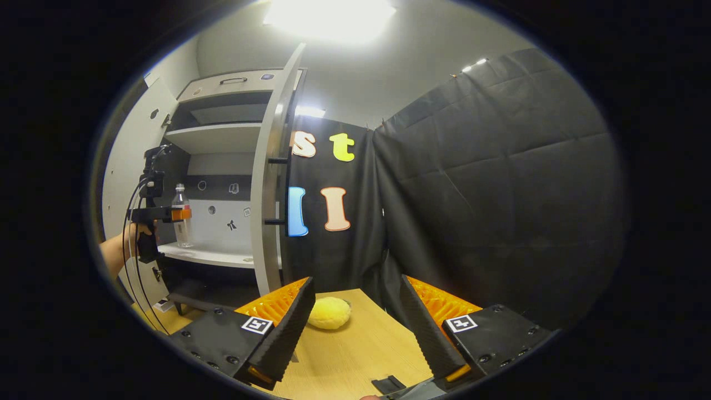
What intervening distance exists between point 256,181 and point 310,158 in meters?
0.902

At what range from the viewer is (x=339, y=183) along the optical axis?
1129 millimetres

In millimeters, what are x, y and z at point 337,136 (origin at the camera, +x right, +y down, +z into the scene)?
(-135, -551, 1192)

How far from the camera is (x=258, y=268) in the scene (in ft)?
0.651

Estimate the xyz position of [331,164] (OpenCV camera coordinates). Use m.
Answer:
(-0.159, -0.297, 1.125)

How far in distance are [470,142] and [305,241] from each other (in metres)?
1.050

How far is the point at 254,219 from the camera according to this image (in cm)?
20.3

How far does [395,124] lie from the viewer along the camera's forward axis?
111.6 centimetres

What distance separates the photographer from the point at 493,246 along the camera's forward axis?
0.533 m

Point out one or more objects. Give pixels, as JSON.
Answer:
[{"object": "wooden desk", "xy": [355, 355]}, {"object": "bottle", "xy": [184, 235]}]

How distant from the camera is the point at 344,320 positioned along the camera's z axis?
0.568 m

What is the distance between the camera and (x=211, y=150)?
577 mm

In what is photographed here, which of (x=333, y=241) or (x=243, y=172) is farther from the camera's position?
(x=333, y=241)

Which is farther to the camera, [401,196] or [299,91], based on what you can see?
[401,196]

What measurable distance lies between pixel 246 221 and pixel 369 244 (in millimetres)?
755

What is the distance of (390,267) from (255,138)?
1.116 metres

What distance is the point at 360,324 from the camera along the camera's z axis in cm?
59.4

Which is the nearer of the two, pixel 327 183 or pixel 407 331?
pixel 407 331
